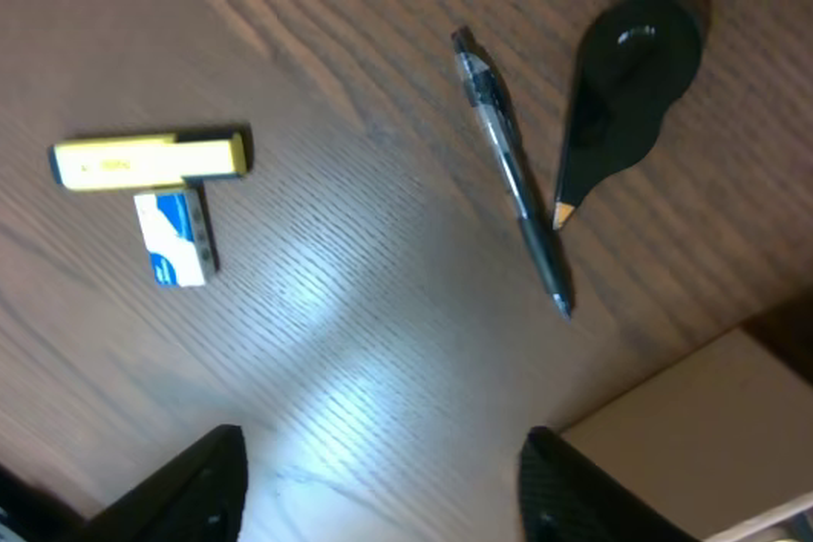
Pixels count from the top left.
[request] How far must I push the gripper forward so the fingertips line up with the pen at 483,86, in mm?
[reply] 165 millimeters
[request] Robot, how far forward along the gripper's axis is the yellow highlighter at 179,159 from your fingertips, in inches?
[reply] 7 inches
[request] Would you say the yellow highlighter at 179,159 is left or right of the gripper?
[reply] Left
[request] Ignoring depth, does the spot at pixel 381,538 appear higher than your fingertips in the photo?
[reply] No
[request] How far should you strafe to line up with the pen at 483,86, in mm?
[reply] 47 millimeters to the right
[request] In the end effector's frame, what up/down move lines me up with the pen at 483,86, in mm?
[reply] 51 millimeters up
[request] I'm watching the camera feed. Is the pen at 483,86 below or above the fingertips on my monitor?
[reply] Above
